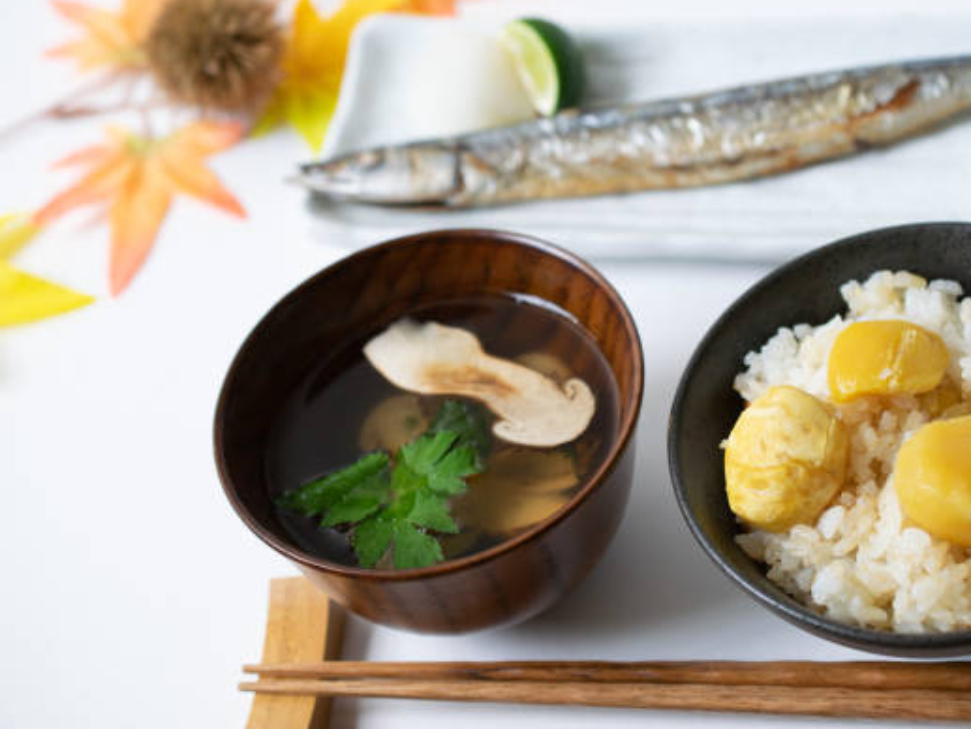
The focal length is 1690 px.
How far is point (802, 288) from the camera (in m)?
0.467
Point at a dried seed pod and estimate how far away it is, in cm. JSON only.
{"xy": [216, 46], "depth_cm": 63.8}
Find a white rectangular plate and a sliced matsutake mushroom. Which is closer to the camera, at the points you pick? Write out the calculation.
White rectangular plate: at (761, 207), depth ≈ 55.5 cm
Sliced matsutake mushroom: at (483, 382), depth ≈ 47.7 cm
Depths: 47.7 < 55.5
Answer: sliced matsutake mushroom
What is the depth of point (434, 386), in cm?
47.7
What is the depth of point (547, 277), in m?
0.479
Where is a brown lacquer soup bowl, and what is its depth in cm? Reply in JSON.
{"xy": [361, 318], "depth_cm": 49.2}
